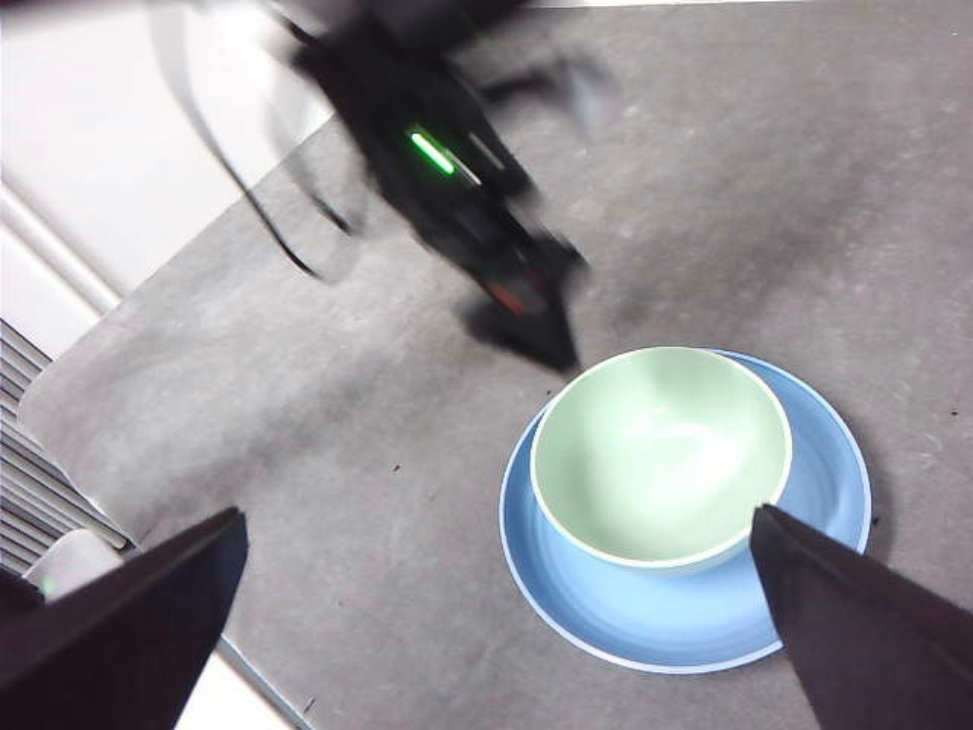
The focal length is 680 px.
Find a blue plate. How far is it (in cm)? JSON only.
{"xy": [633, 616], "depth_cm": 36.7}
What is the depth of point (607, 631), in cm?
36.3
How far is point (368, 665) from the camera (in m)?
0.404
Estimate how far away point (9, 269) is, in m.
1.272
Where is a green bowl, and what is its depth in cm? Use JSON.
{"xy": [657, 452], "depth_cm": 42.4}
